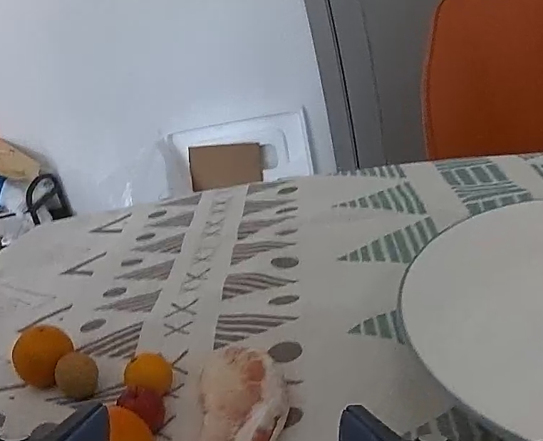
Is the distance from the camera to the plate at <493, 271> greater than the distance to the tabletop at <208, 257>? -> No.
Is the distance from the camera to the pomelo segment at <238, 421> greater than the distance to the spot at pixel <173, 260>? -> No.
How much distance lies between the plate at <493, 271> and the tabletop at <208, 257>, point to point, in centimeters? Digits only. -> 20.7
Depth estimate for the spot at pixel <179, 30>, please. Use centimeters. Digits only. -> 162.9
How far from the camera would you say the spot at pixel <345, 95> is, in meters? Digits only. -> 1.647
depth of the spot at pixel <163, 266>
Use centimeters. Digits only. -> 39.7
